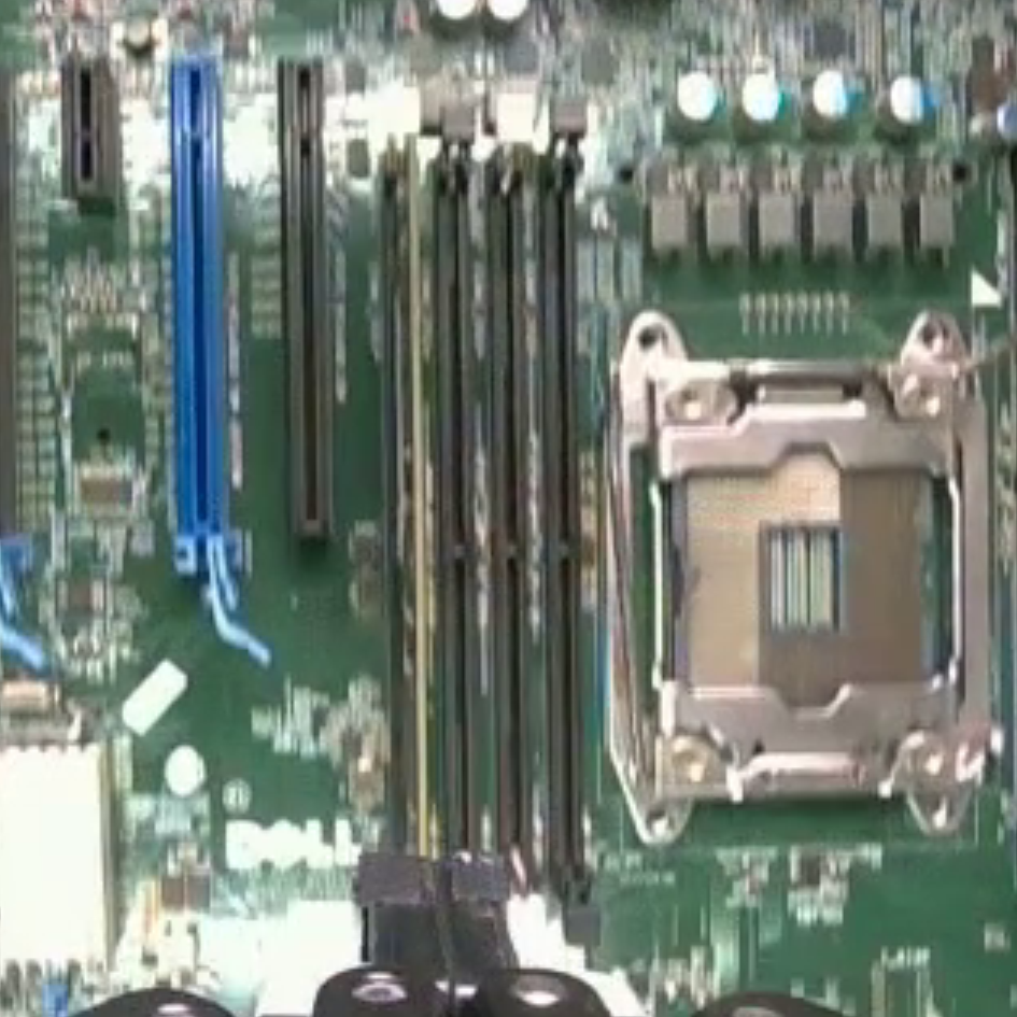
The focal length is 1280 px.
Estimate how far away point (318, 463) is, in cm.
24.8
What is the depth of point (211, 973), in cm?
25.0
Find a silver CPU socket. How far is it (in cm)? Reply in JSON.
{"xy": [799, 502], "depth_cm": 24.9}
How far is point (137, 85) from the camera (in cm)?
24.9
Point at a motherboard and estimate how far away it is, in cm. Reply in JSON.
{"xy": [463, 276], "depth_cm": 24.9}
